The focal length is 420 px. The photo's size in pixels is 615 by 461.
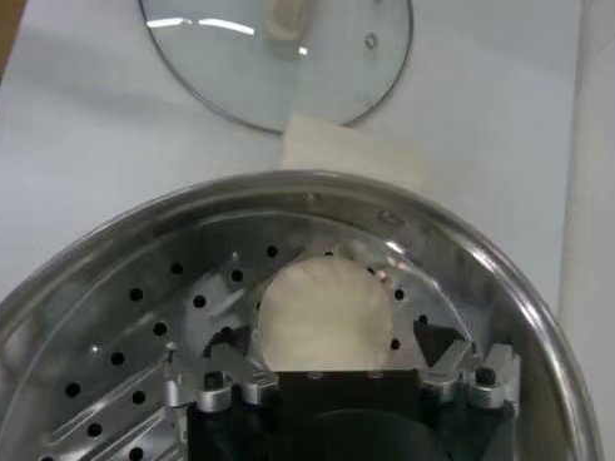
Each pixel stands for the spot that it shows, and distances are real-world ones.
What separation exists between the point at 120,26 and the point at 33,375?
328mm

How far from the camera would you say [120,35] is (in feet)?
1.28

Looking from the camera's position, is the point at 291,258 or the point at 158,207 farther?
the point at 291,258

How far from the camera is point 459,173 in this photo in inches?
17.93

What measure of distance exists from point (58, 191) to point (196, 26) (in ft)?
0.66

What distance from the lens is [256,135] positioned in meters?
0.41

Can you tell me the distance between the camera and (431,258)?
0.24m

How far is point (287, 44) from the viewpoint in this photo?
1.409 ft

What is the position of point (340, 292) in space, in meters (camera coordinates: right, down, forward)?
(0.019, 0.036, 0.238)

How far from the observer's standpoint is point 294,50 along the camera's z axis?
430 mm

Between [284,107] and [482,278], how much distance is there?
0.879 ft

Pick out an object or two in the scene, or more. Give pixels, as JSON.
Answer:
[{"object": "steamer", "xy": [197, 358]}]

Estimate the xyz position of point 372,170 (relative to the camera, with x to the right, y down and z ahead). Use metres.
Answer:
(0.034, -0.031, 0.214)

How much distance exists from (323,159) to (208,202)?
0.06 meters

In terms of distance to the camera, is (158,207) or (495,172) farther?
(495,172)

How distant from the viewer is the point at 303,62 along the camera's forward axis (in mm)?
431

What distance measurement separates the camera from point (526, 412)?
0.23 m
